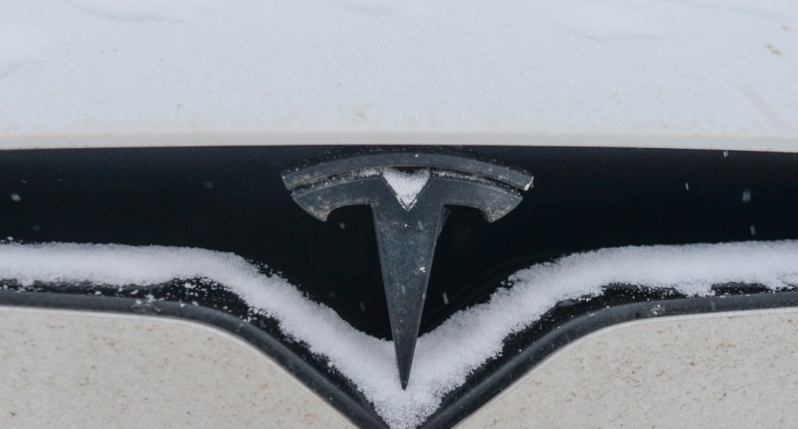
Question: Compute the depth of the car badge located at (406, 216) in camera coordinates. Roughly is fine.
Answer: It's about 27 cm away.

Question: Say the depth of the point at (32, 44). Roughly is fine.
Answer: Around 28 cm.

Question: Is the point at (137, 19) out past 70 cm from the camera? Answer yes or no.
Answer: no

Question: i need the depth for the point at (144, 262)
Roughly is fine.
Answer: The camera is 28 cm from the point at (144, 262).

Question: How far away does the point at (56, 26) sit from the point where this was shot? Roughly is fine.
Answer: It's 29 cm away.

Question: The point at (144, 262) and the car badge located at (406, 216): distance? Roughly is fine.
Answer: They're about 10 cm apart.

